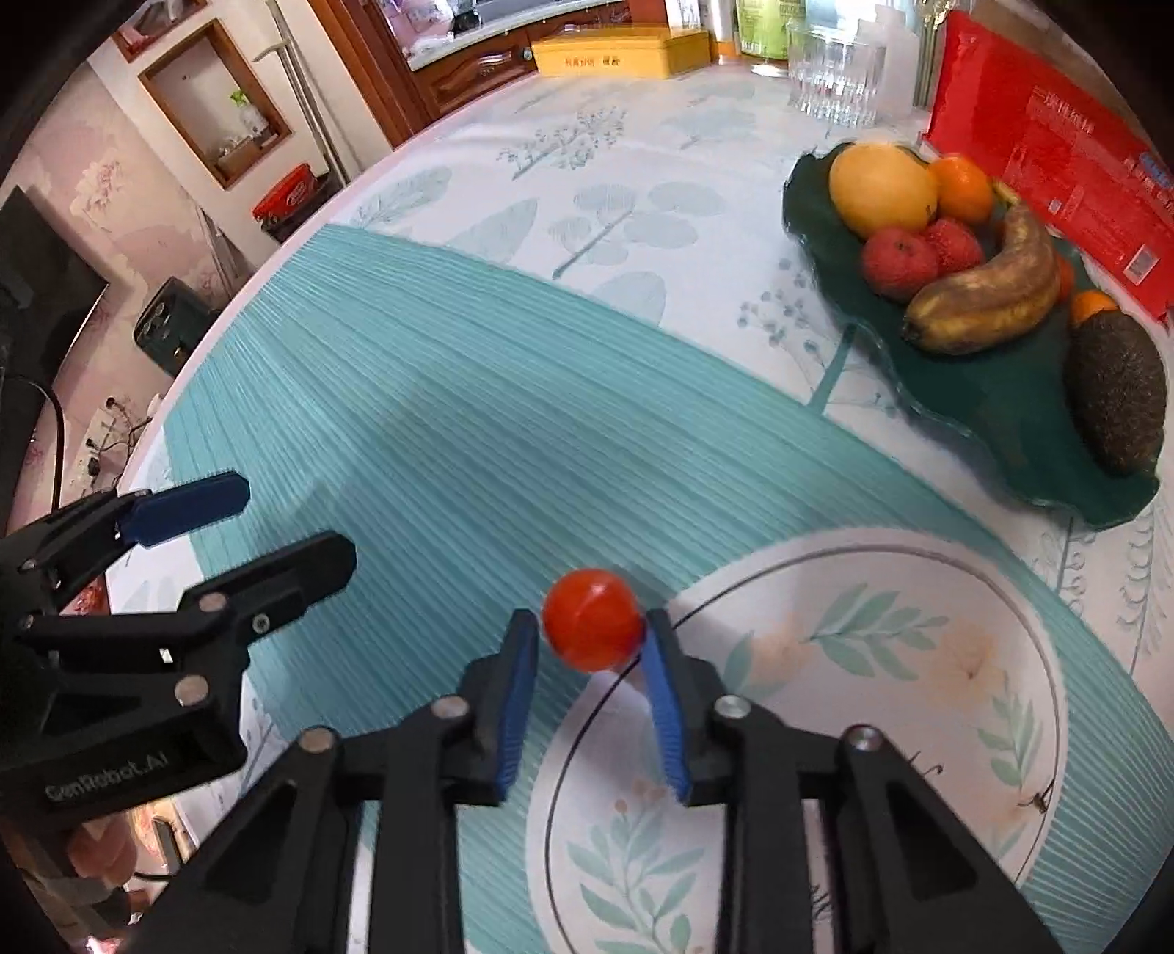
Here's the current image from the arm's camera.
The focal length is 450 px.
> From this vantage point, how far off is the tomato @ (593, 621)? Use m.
Depth: 0.108 m.
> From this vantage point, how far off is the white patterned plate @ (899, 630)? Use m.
Depth: 0.112 m.
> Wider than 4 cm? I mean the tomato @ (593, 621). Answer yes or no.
no
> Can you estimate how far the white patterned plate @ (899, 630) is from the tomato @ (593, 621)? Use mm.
Around 97 mm, point to point.
